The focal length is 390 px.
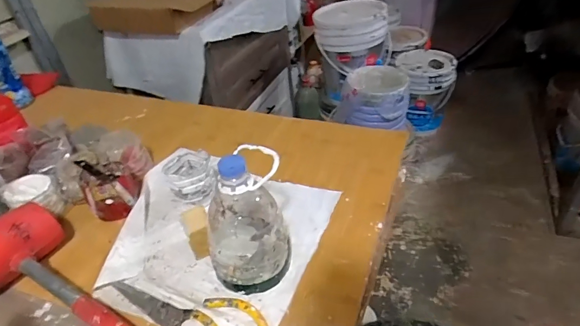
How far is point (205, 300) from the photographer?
18.45 inches

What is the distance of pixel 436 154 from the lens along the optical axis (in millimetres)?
1914

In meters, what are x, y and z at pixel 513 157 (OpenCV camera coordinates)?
(1.065, -0.027, 1.845)

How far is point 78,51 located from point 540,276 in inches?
70.85

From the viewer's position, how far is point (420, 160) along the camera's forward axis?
192.5cm

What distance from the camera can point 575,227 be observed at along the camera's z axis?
1.45 m

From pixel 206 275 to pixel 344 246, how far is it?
0.19 metres

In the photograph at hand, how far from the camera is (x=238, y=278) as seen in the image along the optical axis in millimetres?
462

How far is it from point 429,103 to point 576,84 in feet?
2.03

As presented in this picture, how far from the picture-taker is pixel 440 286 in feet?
4.55

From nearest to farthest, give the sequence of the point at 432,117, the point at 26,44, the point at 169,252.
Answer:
the point at 169,252 < the point at 26,44 < the point at 432,117

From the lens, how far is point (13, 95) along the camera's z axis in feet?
2.97

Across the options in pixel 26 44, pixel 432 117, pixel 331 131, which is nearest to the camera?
pixel 331 131

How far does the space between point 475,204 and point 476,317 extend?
647 mm

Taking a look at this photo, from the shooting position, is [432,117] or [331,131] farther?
[432,117]

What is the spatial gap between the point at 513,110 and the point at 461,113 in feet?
0.90

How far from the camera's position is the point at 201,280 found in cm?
50.2

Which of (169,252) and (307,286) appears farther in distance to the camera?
(169,252)

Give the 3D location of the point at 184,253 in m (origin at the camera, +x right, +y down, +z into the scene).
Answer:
(-0.148, 0.127, 0.538)

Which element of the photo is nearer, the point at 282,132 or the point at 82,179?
the point at 82,179

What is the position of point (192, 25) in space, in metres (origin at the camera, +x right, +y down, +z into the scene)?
(-0.298, -0.422, 1.181)

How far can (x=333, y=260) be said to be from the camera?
0.51m

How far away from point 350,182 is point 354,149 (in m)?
0.09
